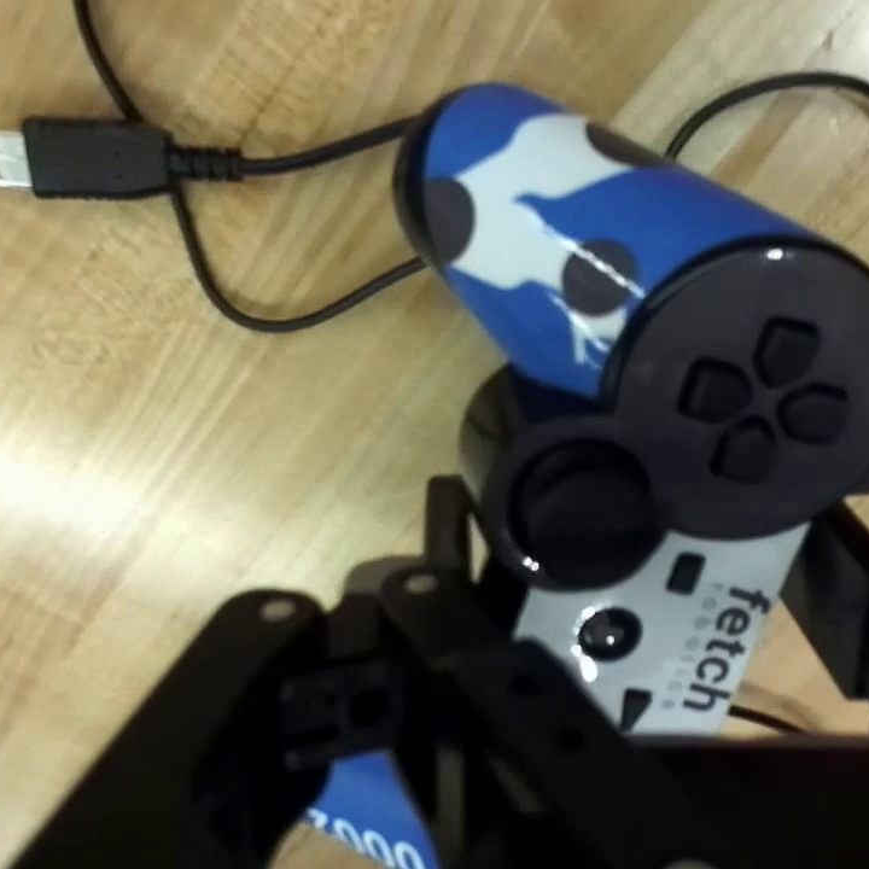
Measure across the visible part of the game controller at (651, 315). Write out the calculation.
Physical size: about 6.2 cm
Opposite edges: (484, 534), (743, 196)
Size in the image = sqrt((743 - 484)^2 + (534 - 196)^2) = 426 px
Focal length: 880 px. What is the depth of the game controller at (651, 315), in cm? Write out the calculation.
Distance = focal length * physical size / size in the image = 880 * 6.2 / 426 = 12.8 cm
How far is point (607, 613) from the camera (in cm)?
14.1
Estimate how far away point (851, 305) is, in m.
0.12
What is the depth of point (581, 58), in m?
0.20
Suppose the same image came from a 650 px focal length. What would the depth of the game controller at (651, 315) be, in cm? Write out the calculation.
Distance = focal length * physical size / size in the image = 650 * 6.2 / 426 = 9.5 cm
